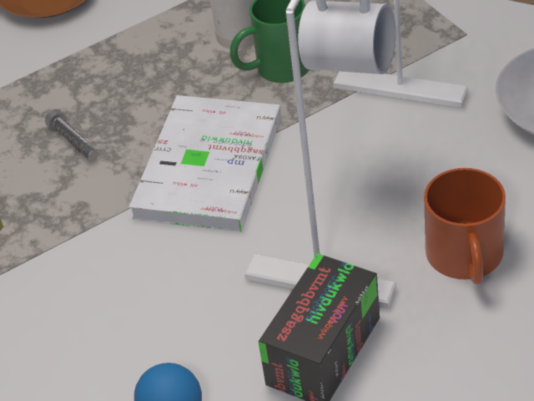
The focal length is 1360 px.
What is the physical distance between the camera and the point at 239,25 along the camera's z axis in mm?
1708

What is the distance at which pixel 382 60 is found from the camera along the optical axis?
1.384 meters

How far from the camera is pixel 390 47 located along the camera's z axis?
138.7 centimetres

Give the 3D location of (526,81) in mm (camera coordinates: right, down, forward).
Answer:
(310, -142, 1623)

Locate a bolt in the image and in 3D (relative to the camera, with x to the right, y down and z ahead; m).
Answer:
(70, 134), at (-0.236, -0.080, 1.627)

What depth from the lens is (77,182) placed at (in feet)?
5.232

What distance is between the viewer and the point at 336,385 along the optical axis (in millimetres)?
1348

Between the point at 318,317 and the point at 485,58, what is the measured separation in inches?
19.91

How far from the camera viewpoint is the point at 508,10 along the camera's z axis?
5.701 ft

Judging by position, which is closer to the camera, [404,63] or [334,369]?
[334,369]

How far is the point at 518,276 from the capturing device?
1430 mm

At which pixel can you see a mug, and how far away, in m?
[270,40], 1.635 m

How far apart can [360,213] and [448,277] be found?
0.135 m

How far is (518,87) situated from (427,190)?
0.271 meters

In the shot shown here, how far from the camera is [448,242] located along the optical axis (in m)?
1.401

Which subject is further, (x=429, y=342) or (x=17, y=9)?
(x=17, y=9)

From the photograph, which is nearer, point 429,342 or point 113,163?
point 429,342

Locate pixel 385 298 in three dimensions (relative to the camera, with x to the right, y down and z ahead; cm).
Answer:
(12.3, 10.2, 141.0)

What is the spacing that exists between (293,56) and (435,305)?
0.344 meters
